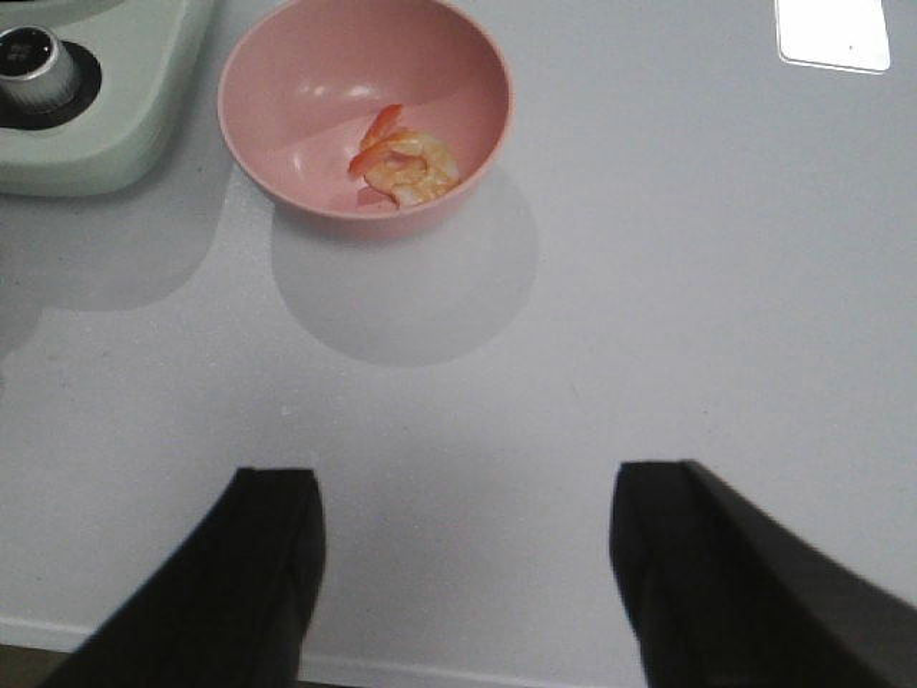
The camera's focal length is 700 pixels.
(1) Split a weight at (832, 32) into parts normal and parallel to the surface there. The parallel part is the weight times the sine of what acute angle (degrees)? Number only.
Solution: 0
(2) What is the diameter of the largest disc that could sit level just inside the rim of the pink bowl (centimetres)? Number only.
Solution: 12
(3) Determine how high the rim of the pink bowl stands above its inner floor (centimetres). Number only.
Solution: 5
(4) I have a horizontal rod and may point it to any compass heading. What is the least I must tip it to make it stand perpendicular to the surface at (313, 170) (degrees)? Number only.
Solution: 68
